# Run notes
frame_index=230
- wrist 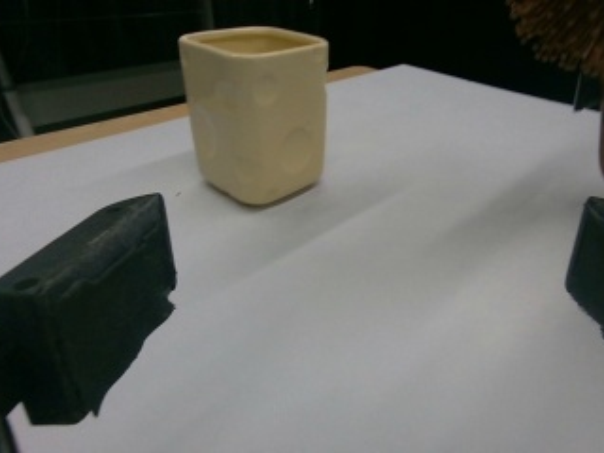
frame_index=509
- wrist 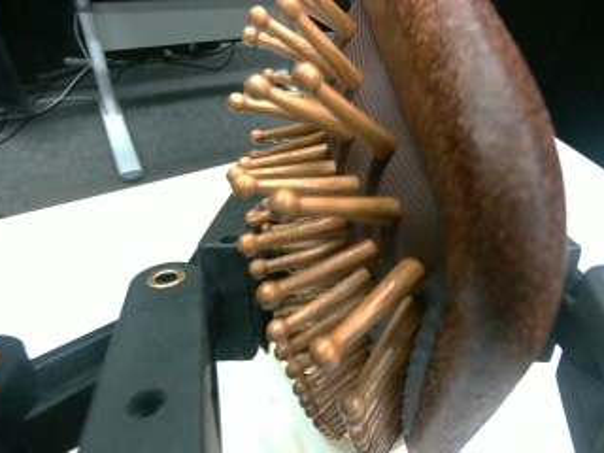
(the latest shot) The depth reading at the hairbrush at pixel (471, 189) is 5.3 centimeters.
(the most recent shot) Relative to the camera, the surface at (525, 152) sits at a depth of 4.9 centimeters.
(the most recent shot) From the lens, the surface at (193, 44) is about 199.9 centimeters away.
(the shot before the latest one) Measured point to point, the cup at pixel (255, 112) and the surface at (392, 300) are 14.4 centimeters apart.
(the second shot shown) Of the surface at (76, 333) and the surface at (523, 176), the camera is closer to the surface at (523, 176).
